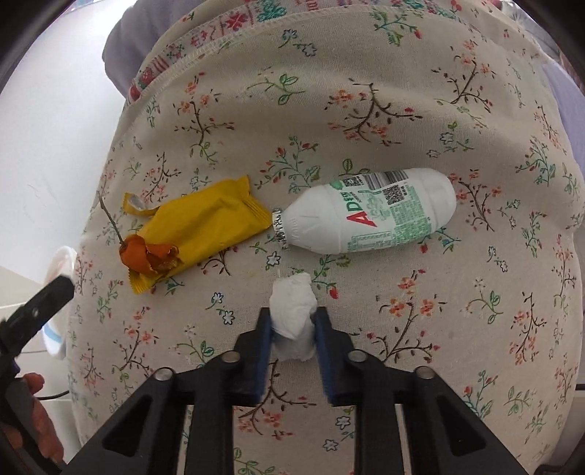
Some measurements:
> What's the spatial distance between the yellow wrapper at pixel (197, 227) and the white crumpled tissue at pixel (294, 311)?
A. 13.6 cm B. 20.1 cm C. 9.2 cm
C
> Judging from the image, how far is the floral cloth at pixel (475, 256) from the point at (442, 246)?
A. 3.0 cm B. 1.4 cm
A
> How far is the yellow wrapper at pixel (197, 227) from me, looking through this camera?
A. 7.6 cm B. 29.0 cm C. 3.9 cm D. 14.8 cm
D
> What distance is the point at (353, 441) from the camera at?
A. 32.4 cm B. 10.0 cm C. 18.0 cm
B
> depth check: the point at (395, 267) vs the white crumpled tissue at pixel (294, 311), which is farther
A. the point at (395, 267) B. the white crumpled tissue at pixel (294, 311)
A
